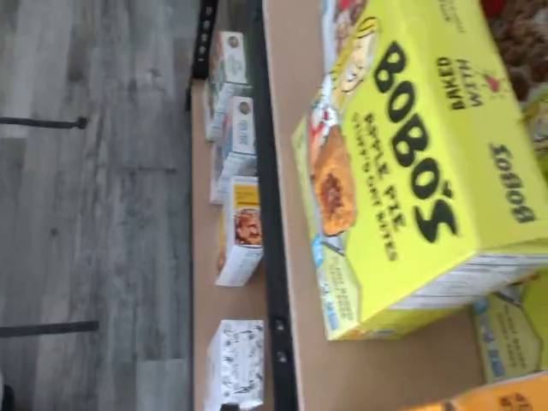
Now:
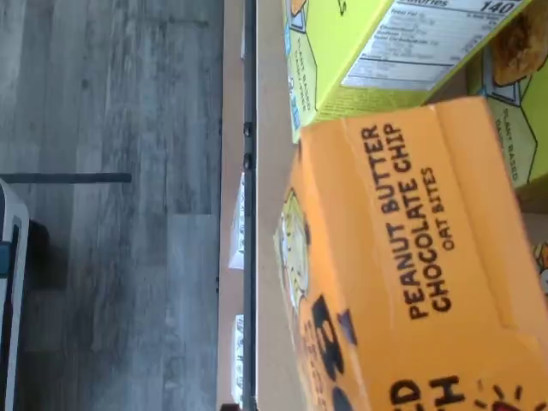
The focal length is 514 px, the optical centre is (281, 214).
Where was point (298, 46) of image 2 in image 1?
[334, 262]
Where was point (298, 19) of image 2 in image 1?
[334, 241]
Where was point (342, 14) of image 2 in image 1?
[391, 259]
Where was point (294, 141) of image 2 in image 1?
[332, 339]
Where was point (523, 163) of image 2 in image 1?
[530, 356]
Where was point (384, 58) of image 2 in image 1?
[429, 295]
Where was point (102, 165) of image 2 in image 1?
[69, 314]
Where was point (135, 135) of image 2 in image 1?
[104, 281]
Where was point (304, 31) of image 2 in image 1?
[343, 253]
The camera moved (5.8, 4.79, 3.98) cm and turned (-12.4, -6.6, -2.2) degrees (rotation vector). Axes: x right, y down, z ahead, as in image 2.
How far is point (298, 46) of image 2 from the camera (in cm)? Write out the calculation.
In image 1: (334, 262)
Lens distortion: small
Without the rotation = (334, 262) rotated by (12.4, 6.6, 2.2) degrees = (396, 153)
Parallax in y = 153 − 46 = 107 px
Pixels from centre = 153 − 214 = -61 px
Depth = (focal length × move down − pixels from centre × move ahead) ÷ parallax = (514 × 4.79 − (-61) × 3.98) ÷ 107 = (2462.06 − (-242.78)) ÷ 107 = 2704.84 ÷ 107 = 25.3 cm
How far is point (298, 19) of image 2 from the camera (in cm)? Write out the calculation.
In image 1: (334, 241)
Lens distortion: small
Without the rotation = (334, 241) rotated by (12.4, 6.6, 2.2) degrees = (397, 132)
Parallax in y = 132 − 19 = 113 px
Pixels from centre = 132 − 214 = -82 px
Depth = (focal length × move down − pixels from centre × move ahead) ÷ parallax = (514 × 4.79 − (-82) × 3.98) ÷ 113 = (2462.06 − (-326.36)) ÷ 113 = 2788.42 ÷ 113 = 24.7 cm
